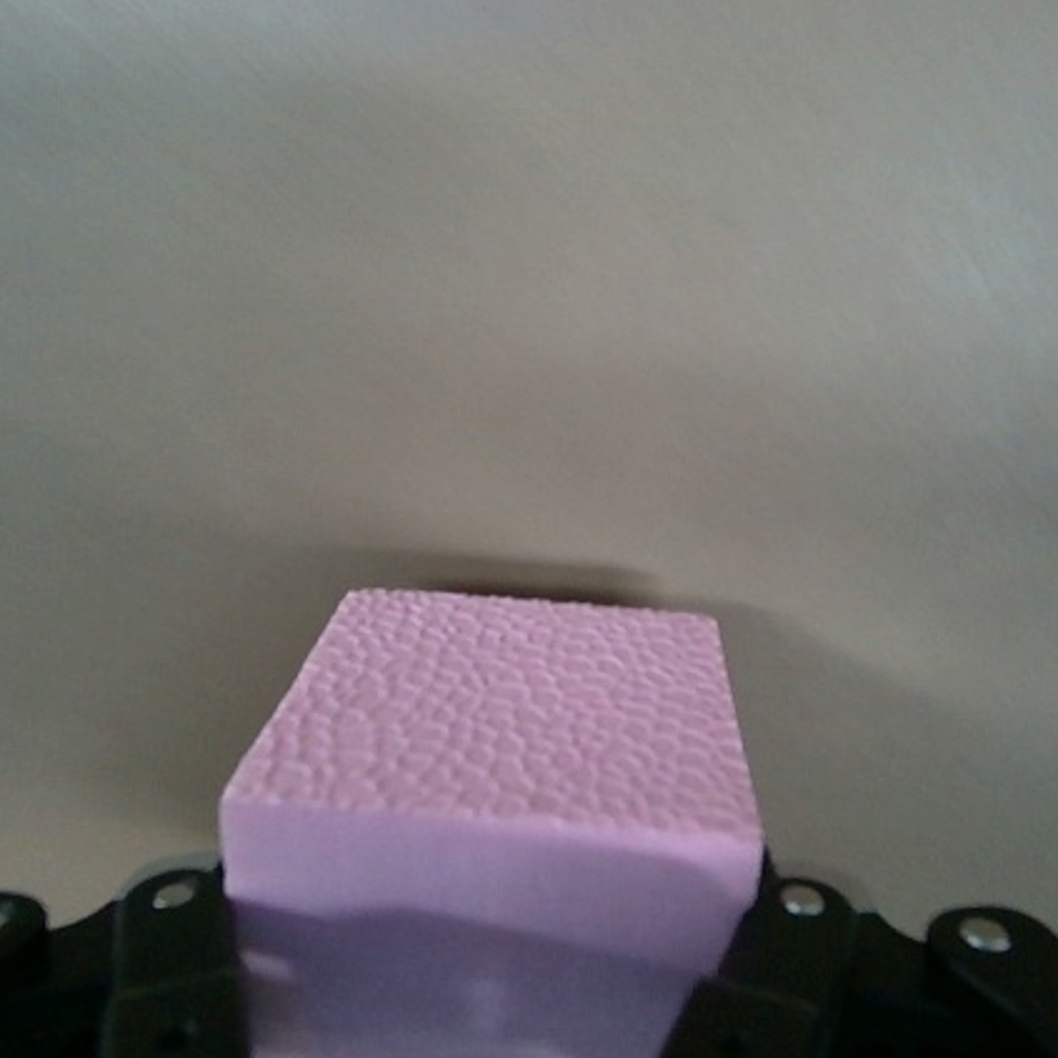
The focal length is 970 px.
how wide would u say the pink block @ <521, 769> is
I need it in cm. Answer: About 6.0 centimetres
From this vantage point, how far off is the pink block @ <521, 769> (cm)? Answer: About 11.4 centimetres
